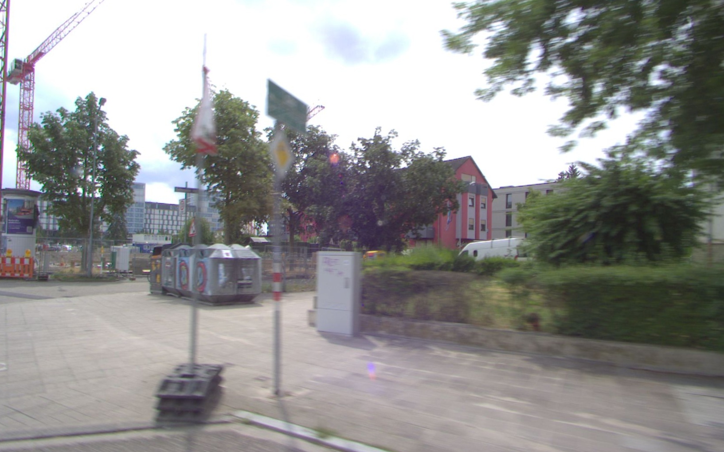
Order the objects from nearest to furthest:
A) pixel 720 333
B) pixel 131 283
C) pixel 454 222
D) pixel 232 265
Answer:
1. pixel 720 333
2. pixel 232 265
3. pixel 131 283
4. pixel 454 222

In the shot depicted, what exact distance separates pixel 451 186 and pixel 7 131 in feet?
93.8

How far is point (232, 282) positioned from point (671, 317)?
951 cm

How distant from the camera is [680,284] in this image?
19.3 ft

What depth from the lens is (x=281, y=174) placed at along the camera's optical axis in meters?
4.96

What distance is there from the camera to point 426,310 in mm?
7741

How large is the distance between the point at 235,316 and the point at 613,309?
23.3 ft

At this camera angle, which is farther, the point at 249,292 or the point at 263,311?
the point at 249,292

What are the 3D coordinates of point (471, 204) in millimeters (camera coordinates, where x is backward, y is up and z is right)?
(-55709, 2625, 13868)

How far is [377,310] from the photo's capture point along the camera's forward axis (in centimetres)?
810

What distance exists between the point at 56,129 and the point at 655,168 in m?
24.3

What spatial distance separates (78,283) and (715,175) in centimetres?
2122

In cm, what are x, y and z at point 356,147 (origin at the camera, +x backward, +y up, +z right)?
(-2231, 384, -31)

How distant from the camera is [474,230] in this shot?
5530 centimetres

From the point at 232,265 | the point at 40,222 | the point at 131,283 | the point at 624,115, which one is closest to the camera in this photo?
the point at 624,115

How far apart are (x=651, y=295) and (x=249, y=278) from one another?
30.2 feet

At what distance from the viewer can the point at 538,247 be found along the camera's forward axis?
10.9 meters

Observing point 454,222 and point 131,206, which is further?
point 454,222

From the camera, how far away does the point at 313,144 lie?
29.9m

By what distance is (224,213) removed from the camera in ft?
56.4

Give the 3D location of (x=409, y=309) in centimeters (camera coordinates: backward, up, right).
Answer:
(-844, -155, 92)

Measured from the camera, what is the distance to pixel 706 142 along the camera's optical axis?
5253 millimetres

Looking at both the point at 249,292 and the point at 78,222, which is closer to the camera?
the point at 249,292
